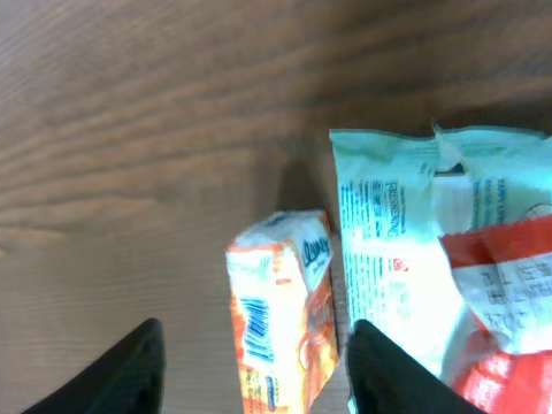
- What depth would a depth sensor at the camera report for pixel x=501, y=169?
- 11.4 cm
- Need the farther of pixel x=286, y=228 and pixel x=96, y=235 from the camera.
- pixel x=96, y=235
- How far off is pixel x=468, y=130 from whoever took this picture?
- 13.0 cm
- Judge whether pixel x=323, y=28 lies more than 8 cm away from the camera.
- yes
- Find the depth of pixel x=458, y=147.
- 12.5 cm
